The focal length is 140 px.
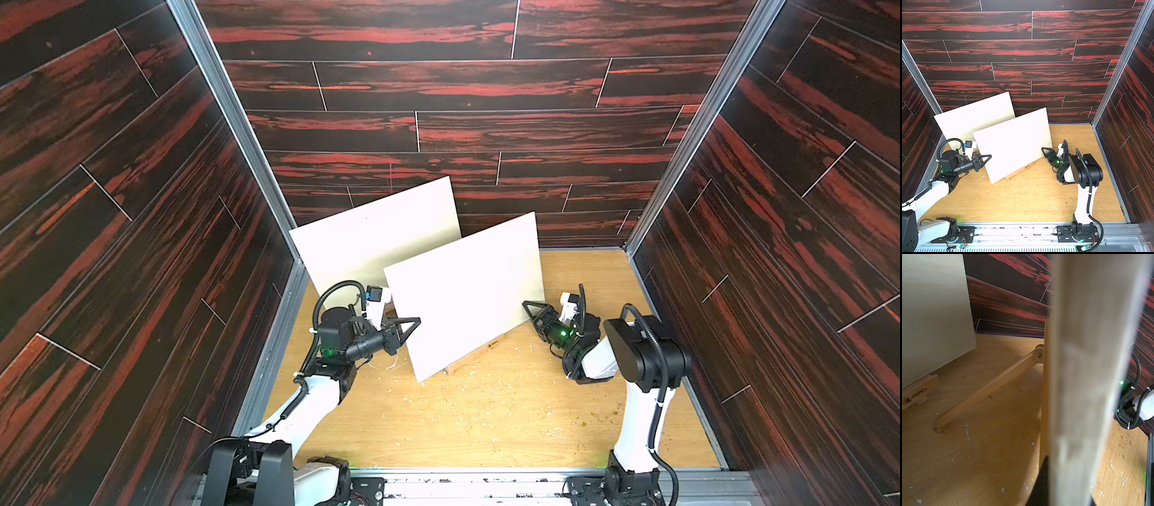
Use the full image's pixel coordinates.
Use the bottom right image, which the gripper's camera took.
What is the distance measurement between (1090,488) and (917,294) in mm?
314

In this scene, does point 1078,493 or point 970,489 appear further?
point 970,489

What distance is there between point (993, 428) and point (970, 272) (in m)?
0.372

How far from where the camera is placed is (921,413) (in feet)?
0.951

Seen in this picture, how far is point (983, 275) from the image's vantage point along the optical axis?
425 millimetres

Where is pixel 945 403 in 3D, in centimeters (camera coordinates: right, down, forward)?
(-15.6, 4.3, 31.8)

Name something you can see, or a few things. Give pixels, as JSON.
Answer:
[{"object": "back leg", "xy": [990, 389]}]

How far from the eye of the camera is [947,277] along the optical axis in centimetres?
28.7

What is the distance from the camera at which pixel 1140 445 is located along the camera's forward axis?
19.66 inches

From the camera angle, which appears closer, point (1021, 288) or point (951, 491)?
point (951, 491)

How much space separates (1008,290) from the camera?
1.622 ft

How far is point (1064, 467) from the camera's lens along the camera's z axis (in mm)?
63

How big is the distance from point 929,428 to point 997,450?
0.118 metres

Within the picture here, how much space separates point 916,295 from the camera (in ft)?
0.814

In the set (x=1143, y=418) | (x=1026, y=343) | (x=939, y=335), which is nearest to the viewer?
(x=939, y=335)

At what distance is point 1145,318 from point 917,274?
0.746m

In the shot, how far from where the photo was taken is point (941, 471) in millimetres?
245

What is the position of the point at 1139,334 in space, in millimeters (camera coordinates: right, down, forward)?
(513, -200, 566)
